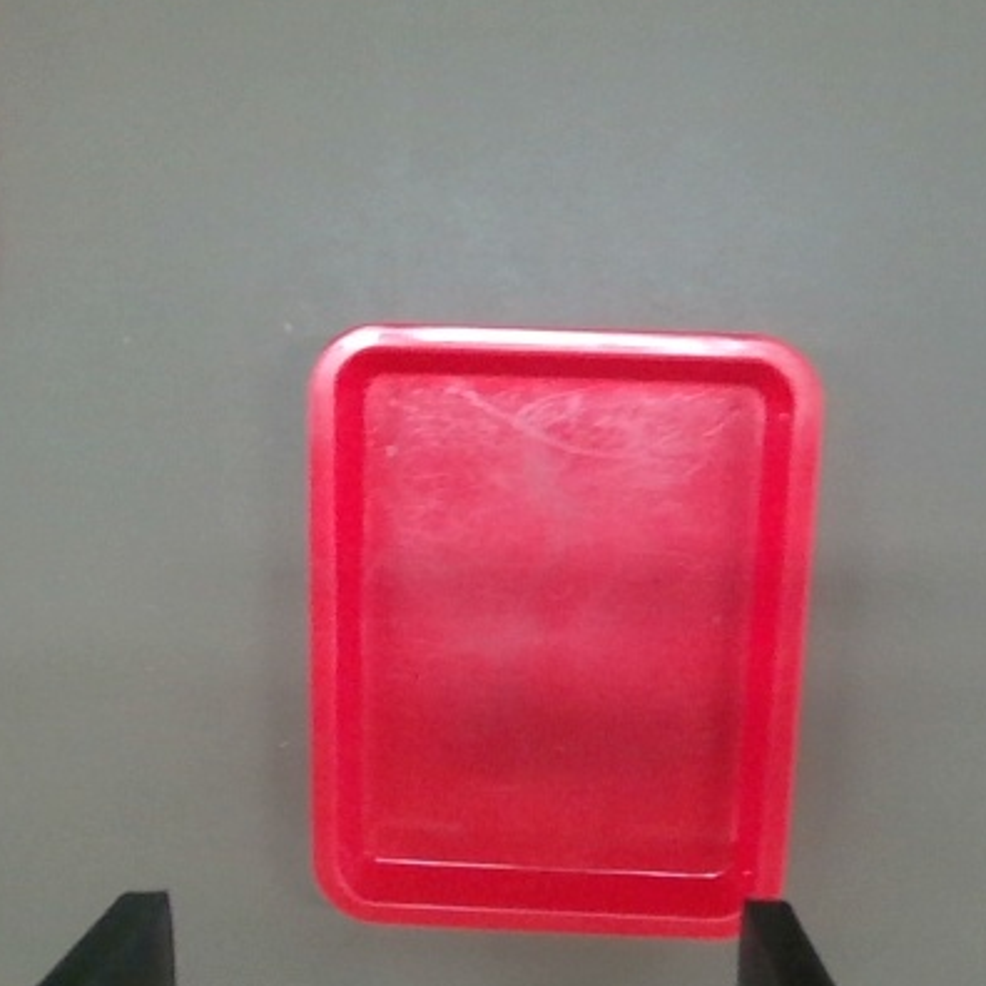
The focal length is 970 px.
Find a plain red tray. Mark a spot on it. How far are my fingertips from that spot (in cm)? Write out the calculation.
Where the fingertips would meet: at (465, 920), depth ≈ 16.4 cm
Plain red tray: at (563, 516), depth ≈ 53.4 cm
Forward = object depth − fingertip depth = 53.4 − 16.4 = 37.0 cm
Right of the fingertips ≈ 3.0 cm
Down from the fingertips ≈ -8.9 cm
Total distance = √(forward² + right² + down²) = √(37.0² + 3.0² + (-8.9)²) = 38.2 cm
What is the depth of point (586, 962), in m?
0.578
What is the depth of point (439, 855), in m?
0.571
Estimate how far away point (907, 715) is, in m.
0.544
